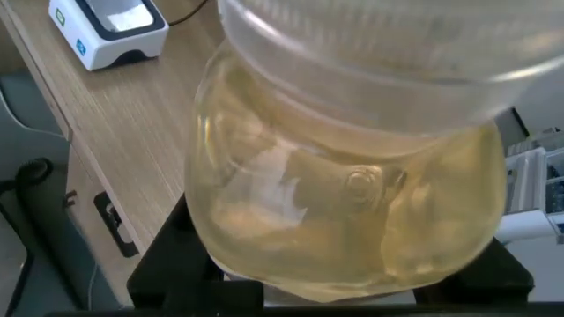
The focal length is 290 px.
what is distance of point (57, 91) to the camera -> About 36.7 cm.
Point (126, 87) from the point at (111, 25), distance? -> Around 8.5 cm, point to point.
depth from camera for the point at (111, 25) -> Roughly 37.9 cm.
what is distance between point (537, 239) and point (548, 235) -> They're about 8.7 cm apart.
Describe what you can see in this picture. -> A clear, lidded container of pale yellow liquid is held close to the camera above a light wood surface, with a small white device at the upper left and cables below it.
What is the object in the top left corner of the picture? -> It is a small white device with a dark-edged top and coloured icons on its side.
